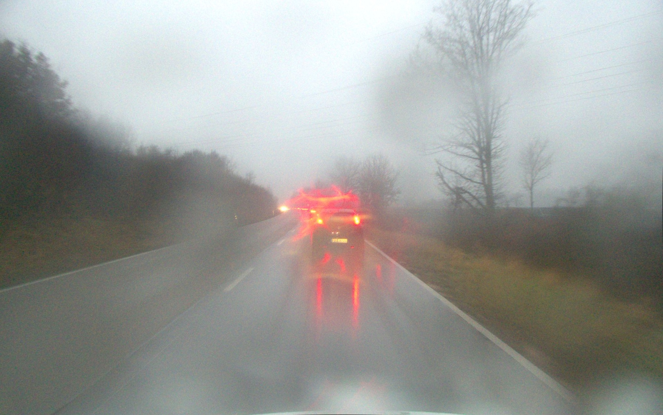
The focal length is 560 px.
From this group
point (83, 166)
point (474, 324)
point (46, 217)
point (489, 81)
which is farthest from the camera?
point (489, 81)

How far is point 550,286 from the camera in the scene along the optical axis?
12128 mm

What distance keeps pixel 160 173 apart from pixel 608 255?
101 ft

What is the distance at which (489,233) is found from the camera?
24.0 metres

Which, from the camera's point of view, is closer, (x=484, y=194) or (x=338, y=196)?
(x=338, y=196)

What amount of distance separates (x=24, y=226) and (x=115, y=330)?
13830mm

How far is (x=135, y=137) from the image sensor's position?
31.5 metres

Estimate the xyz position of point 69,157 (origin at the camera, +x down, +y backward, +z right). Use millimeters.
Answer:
(-1855, -23156, -11096)

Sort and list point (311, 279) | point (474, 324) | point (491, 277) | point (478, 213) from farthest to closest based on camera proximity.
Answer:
point (478, 213)
point (311, 279)
point (491, 277)
point (474, 324)

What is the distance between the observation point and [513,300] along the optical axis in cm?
963

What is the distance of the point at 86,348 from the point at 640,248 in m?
10.9

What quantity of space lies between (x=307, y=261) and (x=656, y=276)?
8.98 metres

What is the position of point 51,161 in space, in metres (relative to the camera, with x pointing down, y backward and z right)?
(-1.58, -21.74, -11.11)

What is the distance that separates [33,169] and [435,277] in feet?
50.4

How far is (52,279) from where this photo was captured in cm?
1156

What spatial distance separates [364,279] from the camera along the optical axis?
54.0ft

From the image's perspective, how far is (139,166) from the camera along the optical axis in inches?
1303

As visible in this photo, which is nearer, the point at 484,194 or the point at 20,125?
the point at 20,125

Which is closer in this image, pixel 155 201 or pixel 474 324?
pixel 474 324

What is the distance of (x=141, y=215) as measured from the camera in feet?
99.7

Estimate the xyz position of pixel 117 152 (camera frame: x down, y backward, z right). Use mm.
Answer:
(-2540, -28812, -11353)

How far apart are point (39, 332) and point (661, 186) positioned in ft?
40.0

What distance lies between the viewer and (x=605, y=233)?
1455 centimetres
